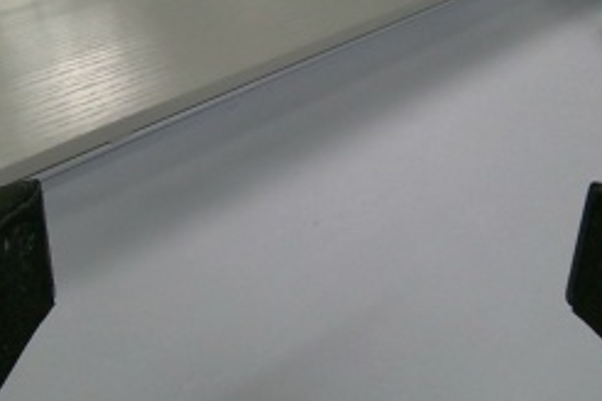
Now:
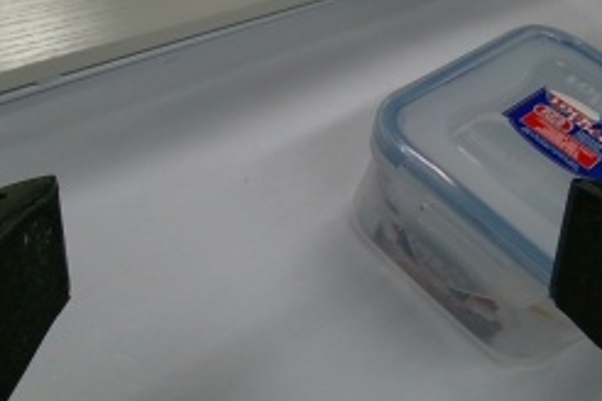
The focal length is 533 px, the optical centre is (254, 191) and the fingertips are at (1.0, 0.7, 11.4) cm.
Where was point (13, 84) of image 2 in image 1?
[89, 145]
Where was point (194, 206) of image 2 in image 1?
[267, 250]
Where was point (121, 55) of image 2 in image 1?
[186, 106]
